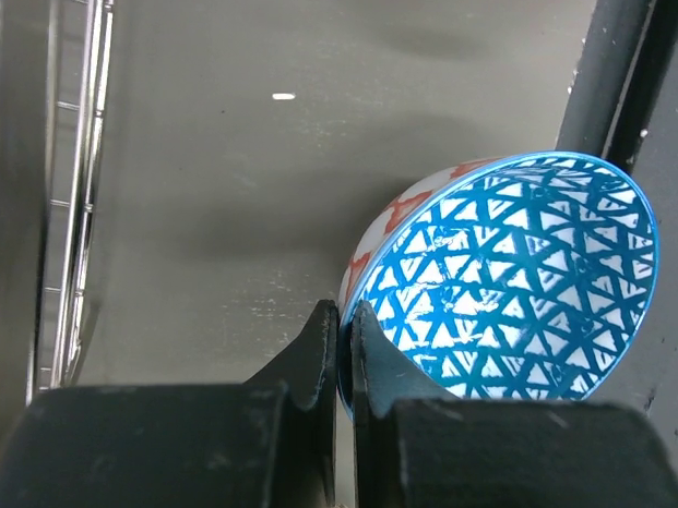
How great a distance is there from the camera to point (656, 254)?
0.142 meters

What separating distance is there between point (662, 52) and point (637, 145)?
0.038 metres

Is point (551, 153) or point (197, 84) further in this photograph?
point (197, 84)

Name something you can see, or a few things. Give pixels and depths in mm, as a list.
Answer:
- tilted blue bowl [512,289]: 173 mm

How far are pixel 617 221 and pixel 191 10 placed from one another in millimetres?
162

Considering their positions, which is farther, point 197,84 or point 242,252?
point 242,252

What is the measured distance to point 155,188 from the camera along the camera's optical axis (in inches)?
6.36

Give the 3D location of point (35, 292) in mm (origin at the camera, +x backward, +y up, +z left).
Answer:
(-167, -15, 119)

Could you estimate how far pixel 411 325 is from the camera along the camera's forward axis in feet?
0.555

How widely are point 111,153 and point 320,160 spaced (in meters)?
0.076

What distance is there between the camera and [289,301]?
186mm

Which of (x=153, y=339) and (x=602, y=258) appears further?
(x=153, y=339)

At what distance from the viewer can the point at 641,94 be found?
7.31 inches

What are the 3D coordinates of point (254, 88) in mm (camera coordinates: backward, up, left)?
(-156, 60, 31)

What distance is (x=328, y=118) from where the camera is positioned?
16.4cm

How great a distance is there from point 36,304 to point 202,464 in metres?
0.176

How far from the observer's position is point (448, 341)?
0.568 feet

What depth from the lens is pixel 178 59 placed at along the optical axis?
14.9 centimetres
